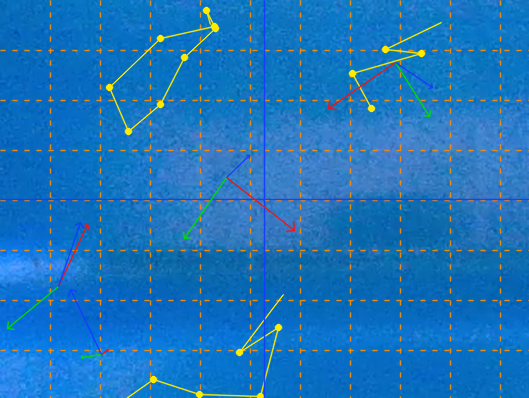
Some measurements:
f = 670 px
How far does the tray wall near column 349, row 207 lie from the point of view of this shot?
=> about 10.2 cm
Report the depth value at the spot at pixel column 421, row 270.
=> about 9.9 cm
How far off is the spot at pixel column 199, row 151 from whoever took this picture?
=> about 10.5 cm
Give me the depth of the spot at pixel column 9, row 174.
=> about 10.8 cm
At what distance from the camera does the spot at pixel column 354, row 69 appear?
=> about 10.2 cm
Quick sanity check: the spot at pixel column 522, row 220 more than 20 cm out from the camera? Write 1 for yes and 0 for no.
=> 0
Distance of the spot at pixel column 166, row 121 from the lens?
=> about 10.6 cm
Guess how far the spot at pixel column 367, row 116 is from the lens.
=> about 10.2 cm
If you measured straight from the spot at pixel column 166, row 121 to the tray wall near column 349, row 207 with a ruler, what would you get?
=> about 3.1 cm
